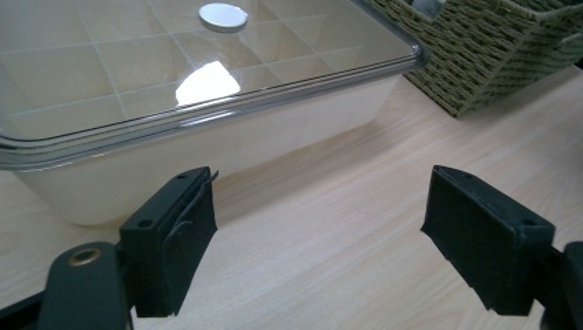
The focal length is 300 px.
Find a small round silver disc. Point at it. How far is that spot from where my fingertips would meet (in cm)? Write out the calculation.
Where the fingertips would meet: at (317, 184), depth ≈ 11.4 cm
Small round silver disc: at (223, 15), depth ≈ 22.1 cm
Ahead = object depth - fingertip depth = 22.1 - 11.4 = 10.7 cm
Right of the fingertips ≈ -6.1 cm
Down from the fingertips ≈ -11.9 cm
Straight-line distance = sqrt(ahead^2 + right^2 + down^2) = sqrt(10.7^2 + (-6.1)^2 + (-11.9)^2) = 17.1 cm
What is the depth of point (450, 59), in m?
0.328
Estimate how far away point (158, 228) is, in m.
0.064
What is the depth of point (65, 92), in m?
0.215
